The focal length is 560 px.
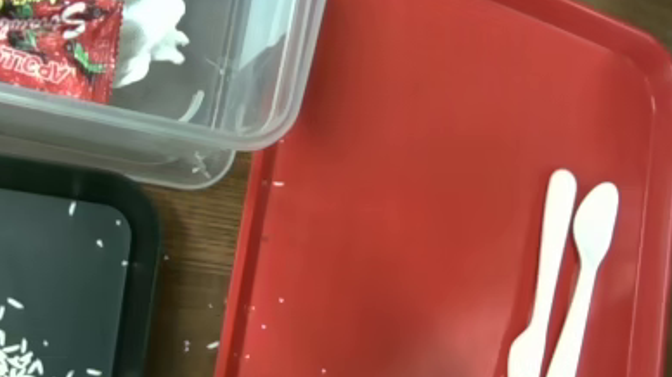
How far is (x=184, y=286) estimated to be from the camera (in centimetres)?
27.3

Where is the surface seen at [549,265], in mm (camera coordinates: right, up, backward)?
(132, -48, -348)

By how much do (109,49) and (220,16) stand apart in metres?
0.071

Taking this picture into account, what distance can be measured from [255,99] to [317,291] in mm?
121

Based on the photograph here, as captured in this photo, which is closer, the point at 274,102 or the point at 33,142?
the point at 274,102

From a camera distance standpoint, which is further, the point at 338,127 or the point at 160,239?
the point at 338,127

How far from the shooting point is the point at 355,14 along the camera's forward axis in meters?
0.325

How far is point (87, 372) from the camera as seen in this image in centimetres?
24.8

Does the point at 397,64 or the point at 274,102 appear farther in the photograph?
the point at 397,64

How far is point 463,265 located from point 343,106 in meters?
0.117

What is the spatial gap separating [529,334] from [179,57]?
0.253 meters

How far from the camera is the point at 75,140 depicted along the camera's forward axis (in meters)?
0.244

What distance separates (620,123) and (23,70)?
0.367 m

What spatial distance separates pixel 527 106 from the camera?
367 mm

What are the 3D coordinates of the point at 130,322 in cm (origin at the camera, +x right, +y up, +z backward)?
(-9.6, -6.3, -25.5)

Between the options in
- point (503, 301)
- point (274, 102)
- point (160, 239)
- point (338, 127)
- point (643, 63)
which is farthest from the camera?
point (643, 63)

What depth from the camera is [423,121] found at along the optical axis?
1.099 feet

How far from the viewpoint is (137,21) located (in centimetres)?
25.1

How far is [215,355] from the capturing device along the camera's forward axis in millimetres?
274

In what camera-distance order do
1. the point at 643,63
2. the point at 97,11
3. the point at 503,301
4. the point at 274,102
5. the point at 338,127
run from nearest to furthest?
the point at 274,102
the point at 97,11
the point at 338,127
the point at 503,301
the point at 643,63

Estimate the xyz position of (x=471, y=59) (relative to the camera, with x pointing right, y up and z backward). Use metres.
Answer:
(0.083, 0.078, -0.353)

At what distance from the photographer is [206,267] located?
0.915ft

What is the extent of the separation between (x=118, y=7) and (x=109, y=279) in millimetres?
120
